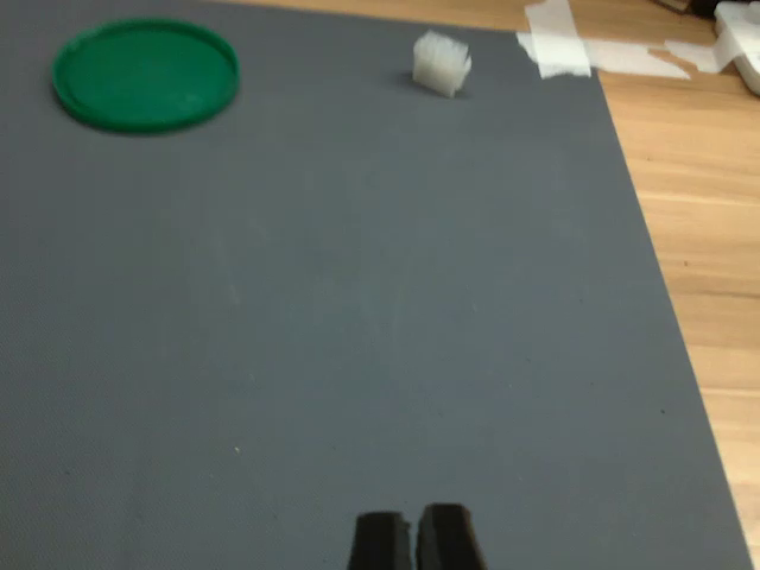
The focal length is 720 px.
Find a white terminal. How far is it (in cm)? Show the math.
Position in the image: (442, 58)
Endpoints: (413, 50), (466, 75)
Size in pixels = √((466 − 413)² + (75 − 50)²) = 59 px
Actual size ≈ 3.2 cm
Distance from the camera = focal length × actual size / size in pixels = 720 × 3.2 / 59 = 39.1 cm
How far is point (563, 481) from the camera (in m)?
0.249
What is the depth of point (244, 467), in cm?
24.0
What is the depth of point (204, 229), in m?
0.305
